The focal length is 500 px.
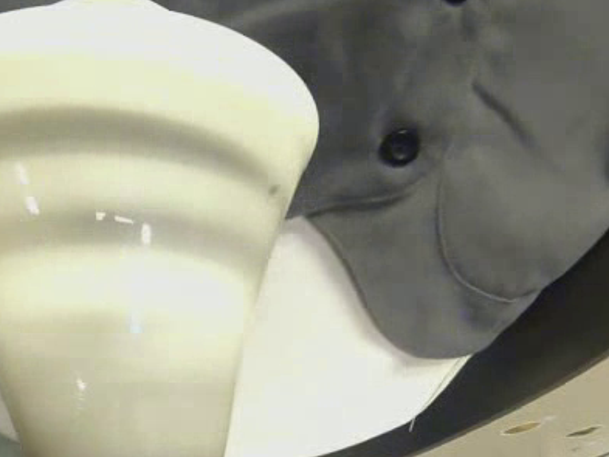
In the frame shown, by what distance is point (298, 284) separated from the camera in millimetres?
259

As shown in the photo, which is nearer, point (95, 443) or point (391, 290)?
point (95, 443)

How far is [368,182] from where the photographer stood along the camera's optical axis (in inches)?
8.63

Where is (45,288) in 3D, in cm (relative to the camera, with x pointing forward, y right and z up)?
(9.2, -5.3, -1.4)

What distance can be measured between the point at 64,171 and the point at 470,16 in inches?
6.51

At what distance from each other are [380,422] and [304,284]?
202 millimetres

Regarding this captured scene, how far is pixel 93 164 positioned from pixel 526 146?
0.205 meters

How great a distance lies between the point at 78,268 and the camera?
0.308ft

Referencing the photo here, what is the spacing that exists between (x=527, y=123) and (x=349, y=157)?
0.095 m

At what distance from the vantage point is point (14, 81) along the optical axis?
0.087m

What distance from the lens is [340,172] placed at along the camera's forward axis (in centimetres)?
21.2

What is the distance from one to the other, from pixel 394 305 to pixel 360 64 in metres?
0.158

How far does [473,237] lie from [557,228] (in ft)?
0.193

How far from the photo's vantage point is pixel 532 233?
0.261 meters

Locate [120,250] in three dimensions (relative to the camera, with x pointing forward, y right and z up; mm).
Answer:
(98, -38, -5)

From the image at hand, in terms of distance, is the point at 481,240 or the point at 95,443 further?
the point at 481,240

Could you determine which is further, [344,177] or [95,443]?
[344,177]

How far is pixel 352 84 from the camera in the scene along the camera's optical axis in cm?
18.4

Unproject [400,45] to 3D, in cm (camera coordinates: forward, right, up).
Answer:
(17.6, 4.2, 7.8)

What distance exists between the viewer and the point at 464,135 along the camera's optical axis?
0.217m

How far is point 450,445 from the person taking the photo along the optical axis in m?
0.497
